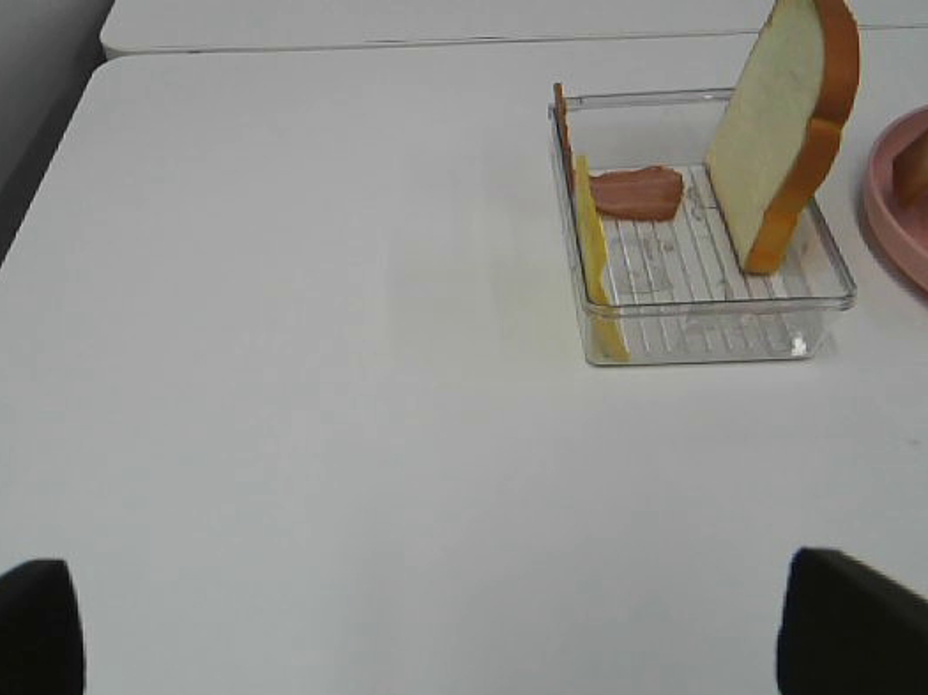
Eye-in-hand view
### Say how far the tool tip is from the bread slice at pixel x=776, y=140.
Roughly 429 mm.

